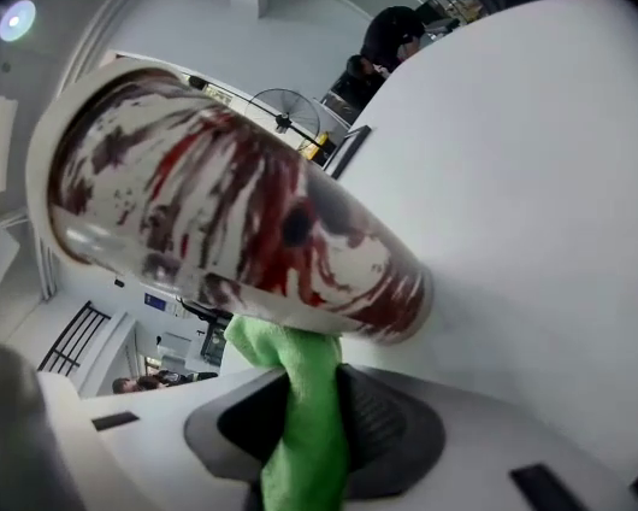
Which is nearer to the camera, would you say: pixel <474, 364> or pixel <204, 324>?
Closer: pixel <474, 364>

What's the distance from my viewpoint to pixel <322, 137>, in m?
Estimated at 2.22 m.

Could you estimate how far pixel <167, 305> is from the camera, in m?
2.73 m or so.

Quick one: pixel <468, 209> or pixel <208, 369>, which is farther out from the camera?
Pixel <208, 369>.

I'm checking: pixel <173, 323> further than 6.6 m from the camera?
no

